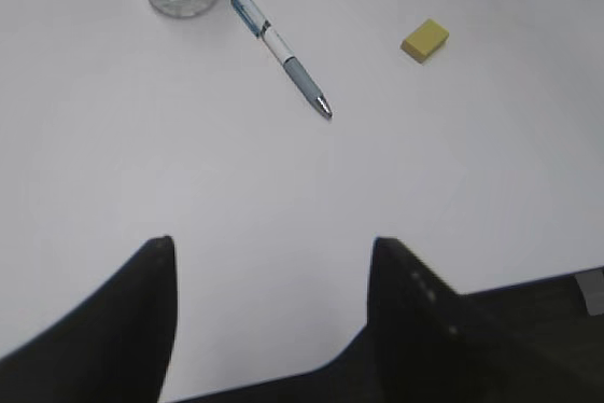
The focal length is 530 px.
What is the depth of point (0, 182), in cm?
35.1
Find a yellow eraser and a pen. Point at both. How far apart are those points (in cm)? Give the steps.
Yellow eraser: pixel (430, 35), depth ≈ 41.9 cm
Pen: pixel (246, 8), depth ≈ 42.3 cm
Difference in the image plane ≈ 14.7 cm
Depth difference = 42.3 − 41.9 = 0.4 cm
Straight-line distance = √(difference in the image plane² + depth difference²) = √(14.7² + 0.4²) = 14.7 cm
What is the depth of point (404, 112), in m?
0.396
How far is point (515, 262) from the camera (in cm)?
34.7
